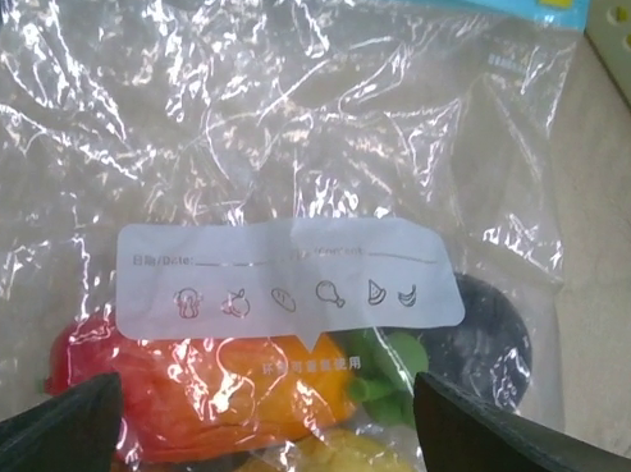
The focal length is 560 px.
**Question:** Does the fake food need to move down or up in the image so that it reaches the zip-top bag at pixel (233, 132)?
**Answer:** up

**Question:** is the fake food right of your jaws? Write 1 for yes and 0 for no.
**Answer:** 0

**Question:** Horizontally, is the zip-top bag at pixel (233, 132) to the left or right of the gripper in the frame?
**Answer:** left

